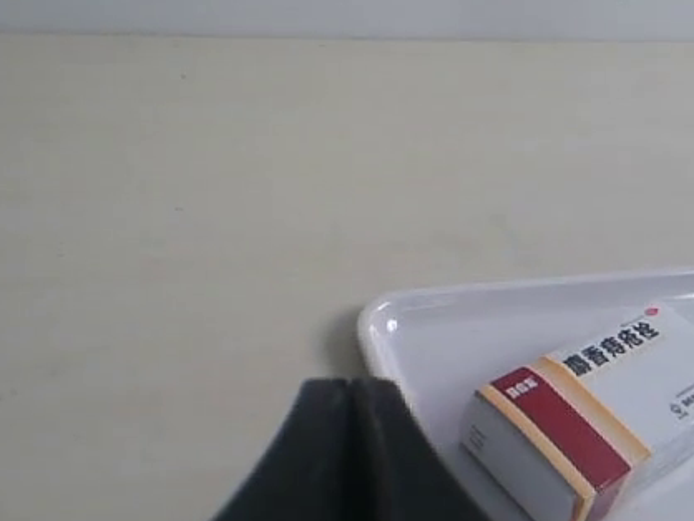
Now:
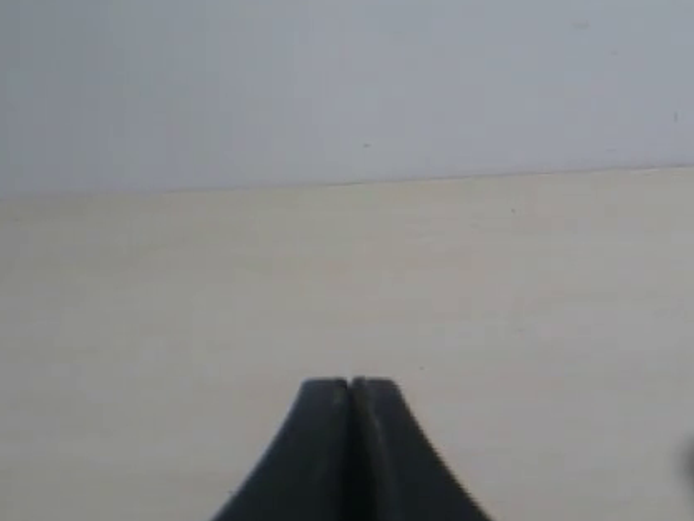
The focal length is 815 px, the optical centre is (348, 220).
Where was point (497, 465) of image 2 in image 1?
[133, 358]
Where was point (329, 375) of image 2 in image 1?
out of view
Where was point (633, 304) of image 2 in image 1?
[293, 182]
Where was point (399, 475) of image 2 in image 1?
on the gripper
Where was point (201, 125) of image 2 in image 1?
out of view
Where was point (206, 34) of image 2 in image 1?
out of view
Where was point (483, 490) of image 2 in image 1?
[115, 386]
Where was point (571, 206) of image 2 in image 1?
[244, 76]
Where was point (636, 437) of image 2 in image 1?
[281, 319]
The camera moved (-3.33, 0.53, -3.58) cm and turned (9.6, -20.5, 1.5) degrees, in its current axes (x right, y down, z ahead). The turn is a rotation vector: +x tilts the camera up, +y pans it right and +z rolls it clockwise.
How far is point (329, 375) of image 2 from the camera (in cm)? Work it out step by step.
Same point in image 1: out of view, so can't triangulate
Depth by eye ≈ 46.5 cm
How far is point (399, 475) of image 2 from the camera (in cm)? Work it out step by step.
Same point in image 1: it moves with the camera, so can't triangulate
Depth by eye ≈ 8.8 cm
